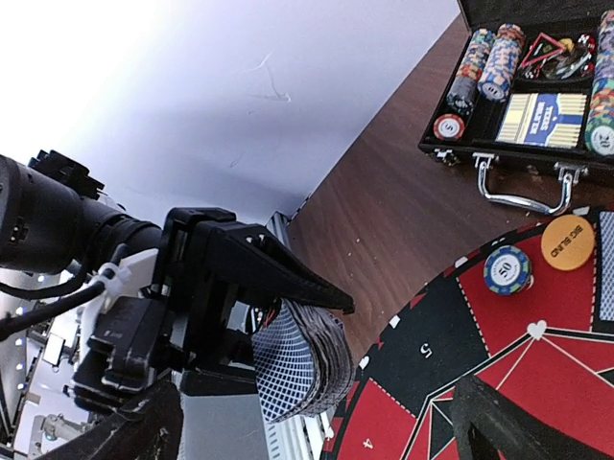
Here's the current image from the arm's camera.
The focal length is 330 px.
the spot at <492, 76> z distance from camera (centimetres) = 29.9
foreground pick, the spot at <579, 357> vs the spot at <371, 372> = spot at <579, 357>
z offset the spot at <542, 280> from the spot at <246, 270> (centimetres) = 6.9
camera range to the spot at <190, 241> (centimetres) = 15.4
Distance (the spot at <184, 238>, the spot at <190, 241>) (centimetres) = 0.4
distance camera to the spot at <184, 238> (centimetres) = 15.4
